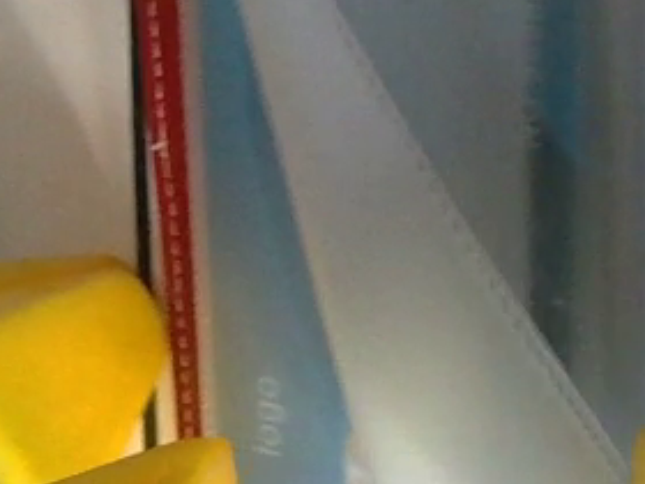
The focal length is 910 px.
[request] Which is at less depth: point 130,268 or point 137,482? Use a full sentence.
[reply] From the camera's viewpoint, the closer of point 130,268 and point 137,482 is point 137,482.
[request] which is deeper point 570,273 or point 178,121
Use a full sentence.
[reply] Between point 570,273 and point 178,121, the greater distance from the camera belongs to point 178,121.
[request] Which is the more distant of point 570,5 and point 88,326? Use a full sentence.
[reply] In terms of distance to the camera, between point 570,5 and point 88,326 the larger belongs to point 88,326.
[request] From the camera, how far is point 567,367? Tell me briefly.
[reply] The distance between the lens and point 567,367 is 4.1 inches.
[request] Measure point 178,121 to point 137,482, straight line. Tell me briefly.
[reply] The estimated distance from point 137,482 to point 178,121 is 2.3 inches.
